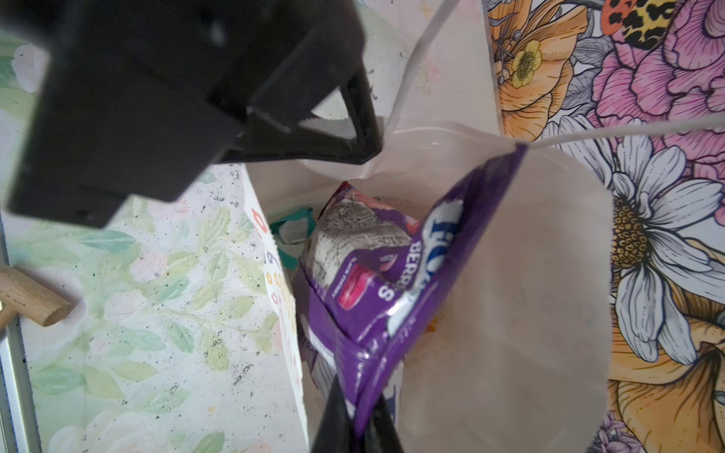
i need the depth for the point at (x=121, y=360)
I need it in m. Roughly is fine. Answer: 0.30 metres.
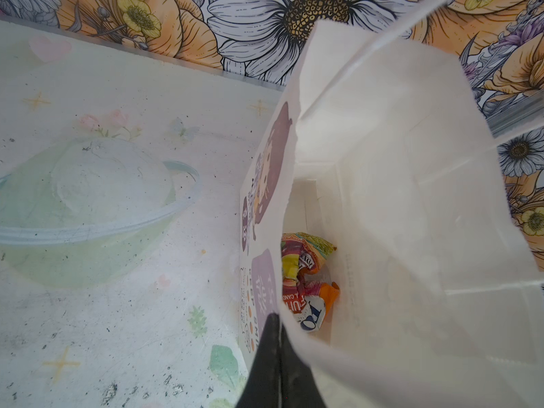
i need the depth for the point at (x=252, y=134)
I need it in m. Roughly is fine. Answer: 0.41 metres.
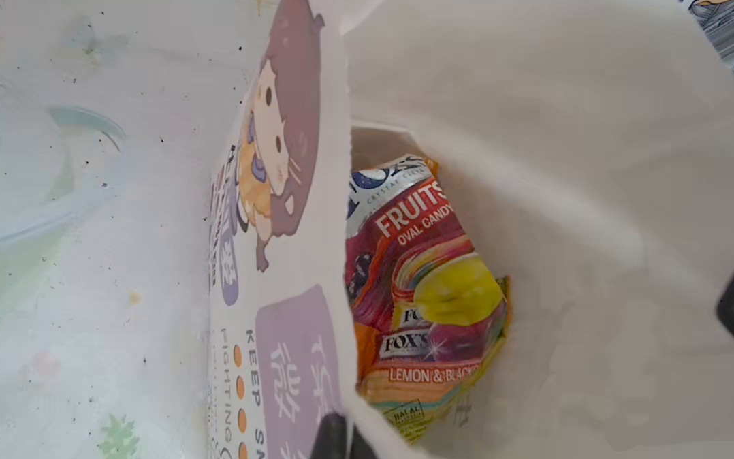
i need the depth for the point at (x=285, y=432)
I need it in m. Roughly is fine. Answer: 0.13 metres.
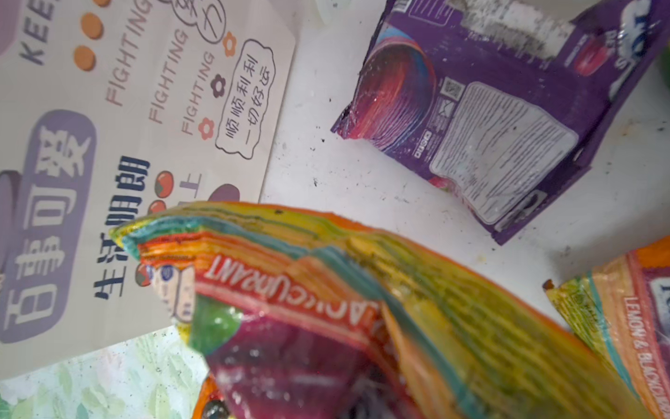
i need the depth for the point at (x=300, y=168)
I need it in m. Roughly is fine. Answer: 0.25 metres.
